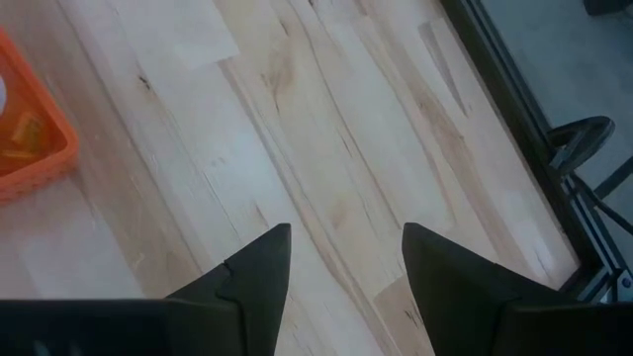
Question: Find the gripper displacement, left-right and up-down in the camera view, that aligns it with the orange basket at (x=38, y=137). (Unit: cm) Number only. Count left and down as positive.
Answer: (+14.3, -2.1)

Question: Along the approach direction, how far must the gripper still advance to reach the orange basket (cm)? Number only.
Answer: 5.1

